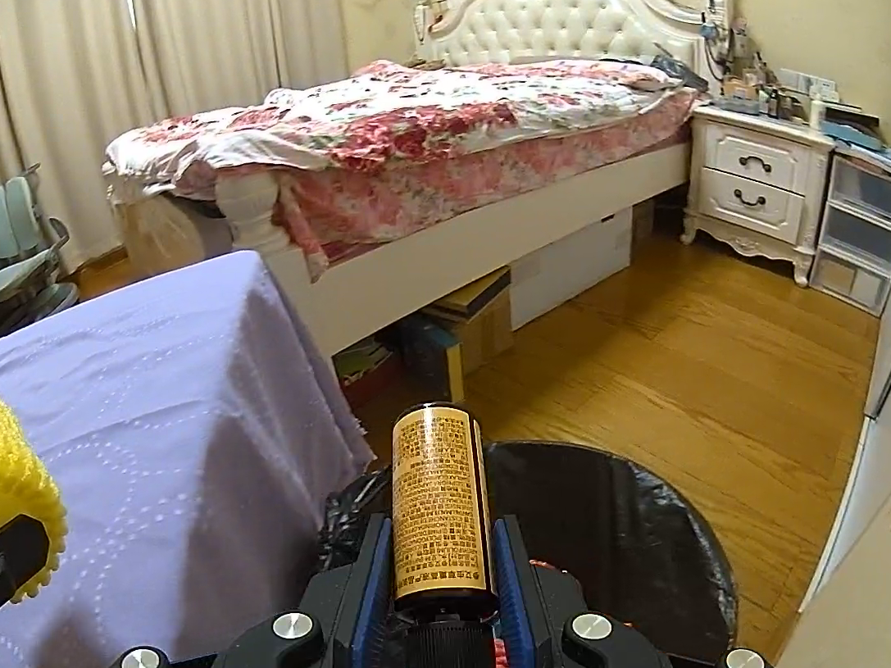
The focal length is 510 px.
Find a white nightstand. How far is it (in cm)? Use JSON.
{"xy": [755, 171], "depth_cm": 138.0}
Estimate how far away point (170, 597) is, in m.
0.16
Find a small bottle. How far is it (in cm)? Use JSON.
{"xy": [445, 597], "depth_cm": 10.0}
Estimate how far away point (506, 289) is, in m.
1.19
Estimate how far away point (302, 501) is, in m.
0.36
